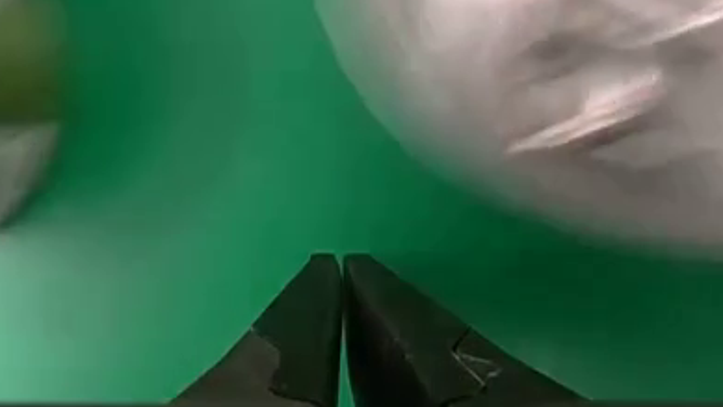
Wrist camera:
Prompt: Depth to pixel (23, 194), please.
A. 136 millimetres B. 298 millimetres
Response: A. 136 millimetres

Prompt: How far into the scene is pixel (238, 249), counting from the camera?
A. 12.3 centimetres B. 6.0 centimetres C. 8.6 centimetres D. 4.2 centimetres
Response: A. 12.3 centimetres

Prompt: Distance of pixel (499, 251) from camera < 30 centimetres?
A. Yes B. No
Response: A. Yes

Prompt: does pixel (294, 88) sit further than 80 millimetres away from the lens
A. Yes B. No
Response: A. Yes

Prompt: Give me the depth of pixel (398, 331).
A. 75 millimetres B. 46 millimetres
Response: A. 75 millimetres

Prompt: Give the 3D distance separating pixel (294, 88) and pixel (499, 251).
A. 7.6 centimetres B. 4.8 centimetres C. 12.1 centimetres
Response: B. 4.8 centimetres

